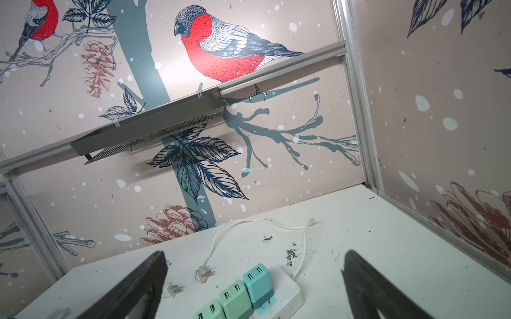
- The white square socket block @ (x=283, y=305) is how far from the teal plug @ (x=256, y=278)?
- 5.8 centimetres
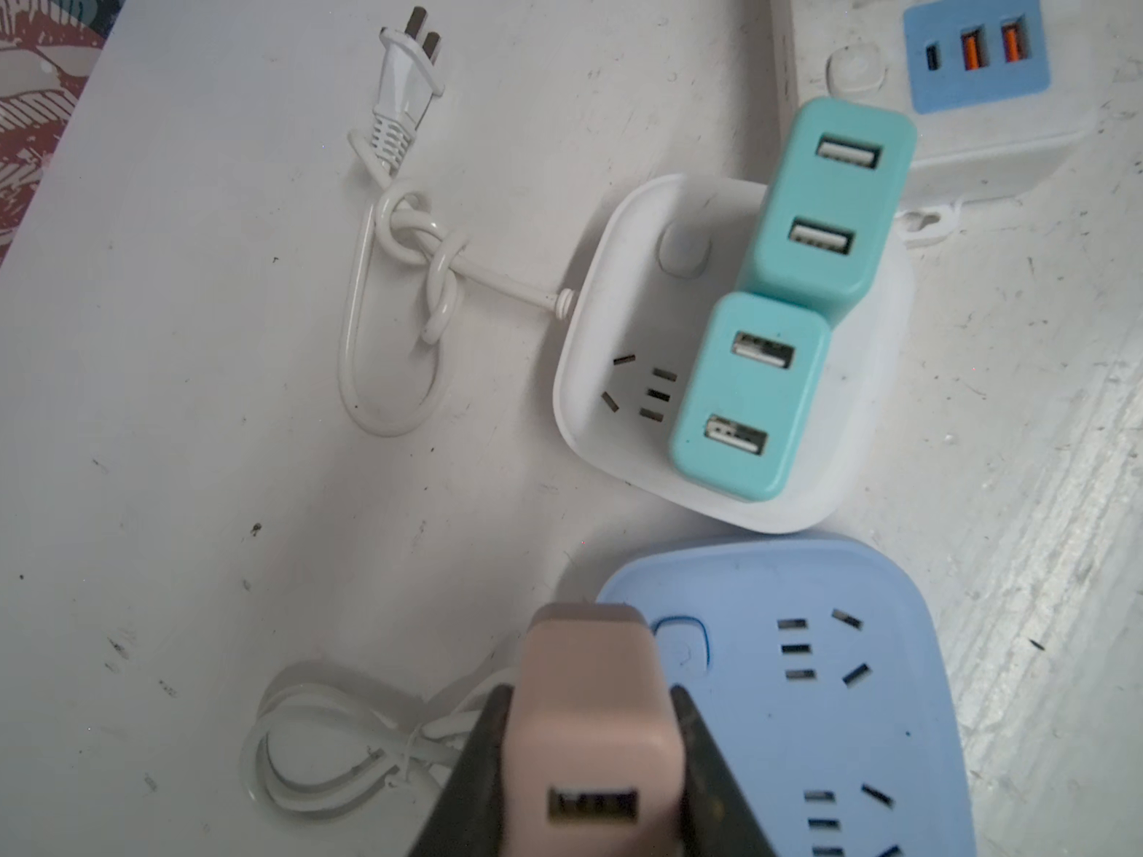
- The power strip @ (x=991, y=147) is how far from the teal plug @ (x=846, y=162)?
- 7.3 centimetres
